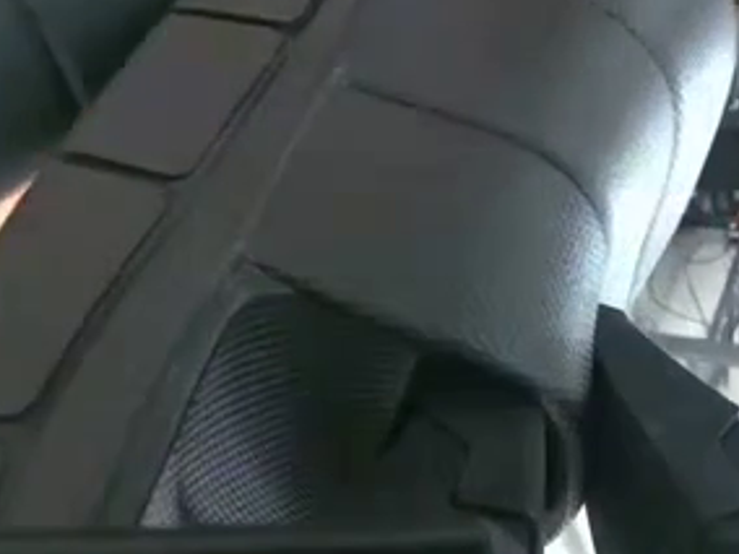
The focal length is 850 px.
Camera-to-spot at pixel x=448, y=214 range? A rough figure will do. Reply in plain English. Depth: 0.09 meters.
Checking: how far is the spot at pixel x=701, y=349 from my camera right now? A rough figure will do. Reply in plain English. 3.21 meters or so.
From where the camera stands, is the spot at pixel x=706, y=342 or the spot at pixel x=651, y=440 closer? Reply in plain English. The spot at pixel x=651, y=440.
Please report the distance between the lens and the spot at pixel x=586, y=305. A rough figure will do. Reply in plain English. Roughly 0.09 meters.
The spot at pixel x=334, y=349 and the spot at pixel x=696, y=250: which of them is farther from the lens? Reply in plain English. It's the spot at pixel x=696, y=250.
